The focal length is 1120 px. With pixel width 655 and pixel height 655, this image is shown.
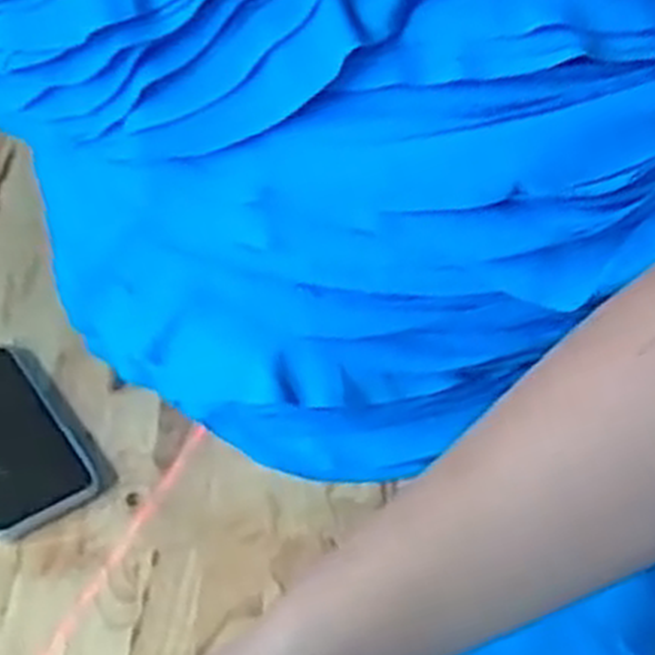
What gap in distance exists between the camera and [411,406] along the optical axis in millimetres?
678

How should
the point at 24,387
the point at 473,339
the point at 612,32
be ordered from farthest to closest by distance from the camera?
1. the point at 24,387
2. the point at 473,339
3. the point at 612,32

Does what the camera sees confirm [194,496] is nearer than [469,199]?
No

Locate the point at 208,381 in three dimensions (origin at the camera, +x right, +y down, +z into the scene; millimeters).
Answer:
(-71, 33, 674)

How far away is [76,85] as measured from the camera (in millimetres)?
627

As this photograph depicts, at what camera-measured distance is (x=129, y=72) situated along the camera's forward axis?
606mm

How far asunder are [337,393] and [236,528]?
0.11m

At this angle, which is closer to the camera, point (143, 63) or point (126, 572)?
point (143, 63)

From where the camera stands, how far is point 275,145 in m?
0.62

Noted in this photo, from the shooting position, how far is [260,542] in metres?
0.67

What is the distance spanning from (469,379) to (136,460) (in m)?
0.22

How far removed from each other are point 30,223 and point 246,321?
24.7 cm

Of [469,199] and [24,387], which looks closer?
[469,199]

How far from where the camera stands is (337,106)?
1.977 feet

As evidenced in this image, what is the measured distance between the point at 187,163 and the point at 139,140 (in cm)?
2.8

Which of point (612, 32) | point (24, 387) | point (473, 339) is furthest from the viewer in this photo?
point (24, 387)

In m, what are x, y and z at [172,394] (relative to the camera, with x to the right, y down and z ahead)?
(-0.096, 0.042, 0.700)

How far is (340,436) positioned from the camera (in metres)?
0.69

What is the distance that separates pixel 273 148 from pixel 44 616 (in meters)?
0.30

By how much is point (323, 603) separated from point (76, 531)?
333mm

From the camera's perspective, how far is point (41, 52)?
0.61 m

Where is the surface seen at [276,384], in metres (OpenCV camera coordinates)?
(-0.029, 0.033, 0.652)

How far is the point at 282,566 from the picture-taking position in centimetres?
65.2
